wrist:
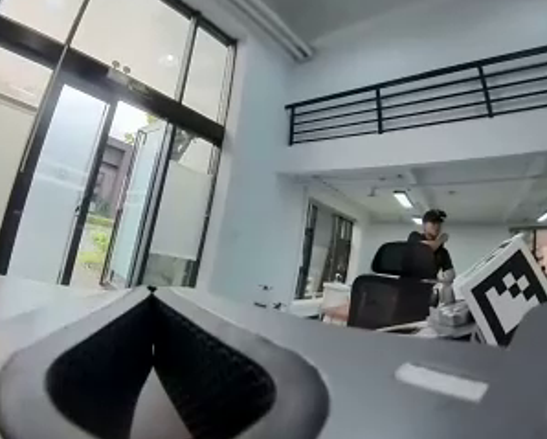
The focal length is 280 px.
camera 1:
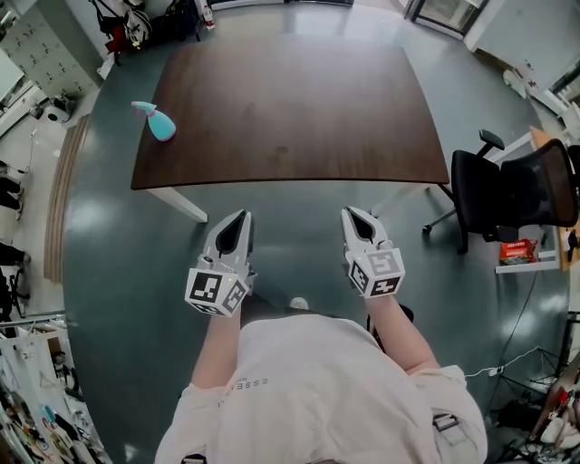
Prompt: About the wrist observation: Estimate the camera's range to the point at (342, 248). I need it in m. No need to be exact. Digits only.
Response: 7.9

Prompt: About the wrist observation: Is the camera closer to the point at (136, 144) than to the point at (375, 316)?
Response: No

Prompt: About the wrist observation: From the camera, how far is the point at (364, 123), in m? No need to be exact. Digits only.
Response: 4.3

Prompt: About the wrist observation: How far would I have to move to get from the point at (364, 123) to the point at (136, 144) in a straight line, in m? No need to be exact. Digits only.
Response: 3.4

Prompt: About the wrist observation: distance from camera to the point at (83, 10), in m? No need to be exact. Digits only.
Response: 2.0

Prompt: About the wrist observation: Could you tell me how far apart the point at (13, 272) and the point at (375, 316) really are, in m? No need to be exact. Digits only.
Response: 2.9

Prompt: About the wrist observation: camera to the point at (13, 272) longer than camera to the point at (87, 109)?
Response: No

